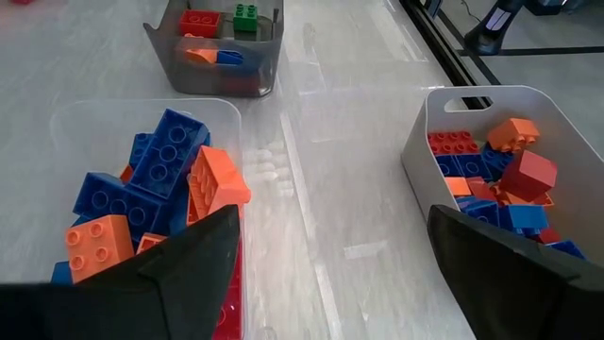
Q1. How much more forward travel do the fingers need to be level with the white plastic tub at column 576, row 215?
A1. around 15.4 centimeters

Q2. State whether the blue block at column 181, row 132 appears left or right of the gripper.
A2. left

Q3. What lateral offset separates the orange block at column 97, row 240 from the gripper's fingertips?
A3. left by 14.4 centimeters

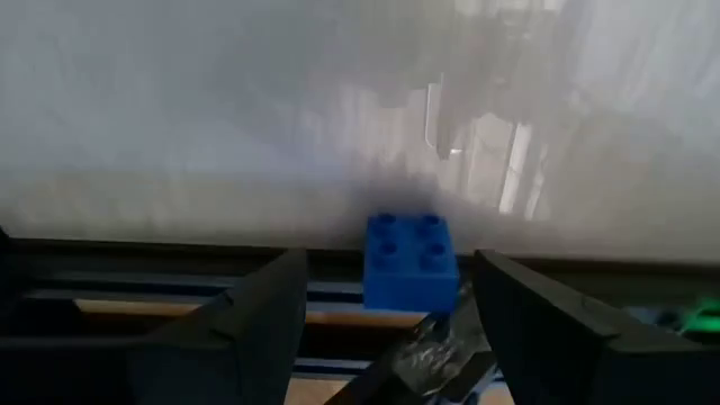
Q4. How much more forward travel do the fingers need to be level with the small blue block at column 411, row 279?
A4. around 1.3 centimeters

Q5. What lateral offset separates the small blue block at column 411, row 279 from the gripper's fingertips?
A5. right by 0.7 centimeters

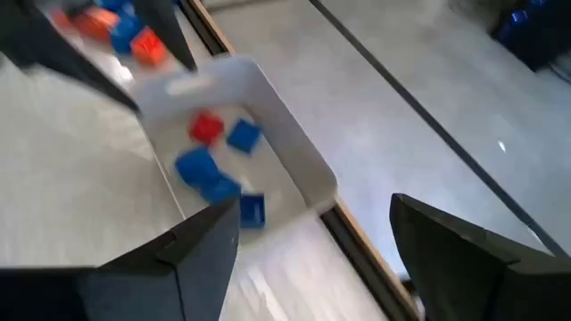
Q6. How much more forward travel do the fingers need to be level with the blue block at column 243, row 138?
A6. around 23.2 centimeters

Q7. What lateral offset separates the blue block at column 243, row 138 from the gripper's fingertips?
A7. left by 6.1 centimeters

